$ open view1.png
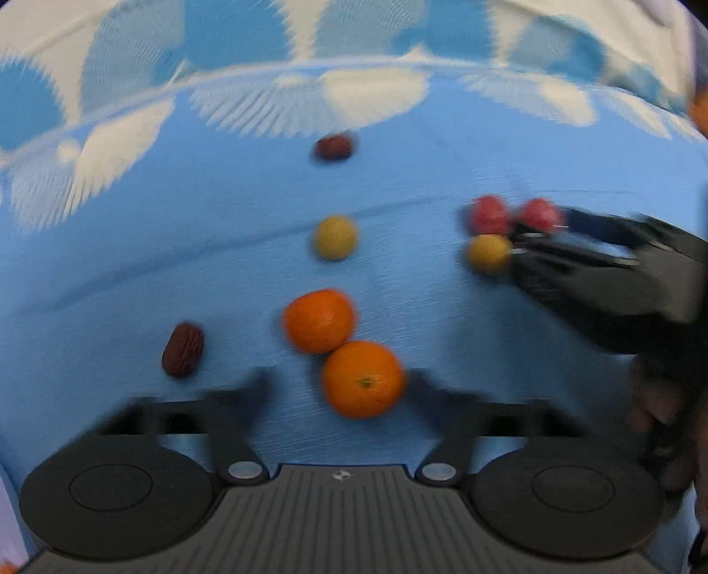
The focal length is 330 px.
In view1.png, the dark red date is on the left.
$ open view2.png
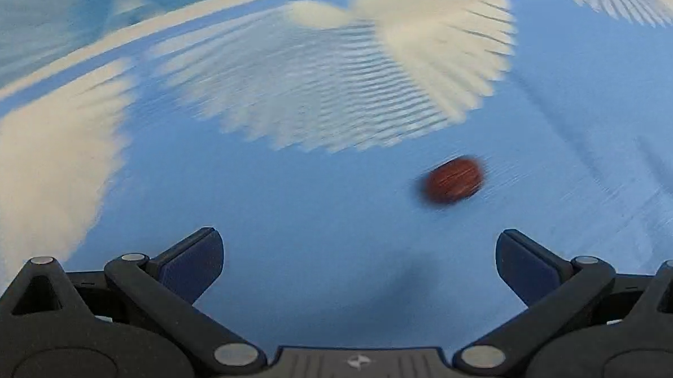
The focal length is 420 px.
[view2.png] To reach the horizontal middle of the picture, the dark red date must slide left.
